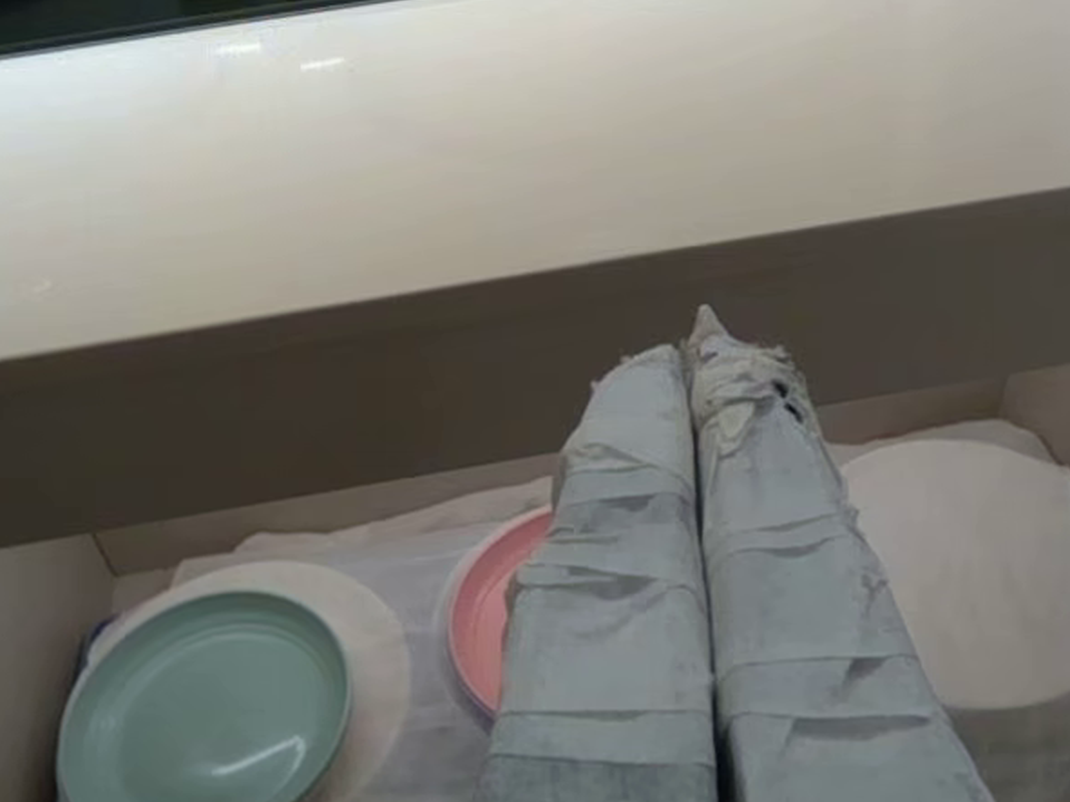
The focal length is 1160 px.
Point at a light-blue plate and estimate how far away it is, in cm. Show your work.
Pixel: (205, 712)
Opposite edges: (63, 798), (343, 658)
Span in the image = √((343 − 63)² + (798 − 658)²) = 313 px
Real span ≈ 19.2 cm
Distance from the camera = focal length × real span ÷ span in the image = 1160 × 19.2 ÷ 313 = 71.2 cm
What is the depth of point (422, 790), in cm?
73.6
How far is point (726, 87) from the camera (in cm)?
50.6
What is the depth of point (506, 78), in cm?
52.8
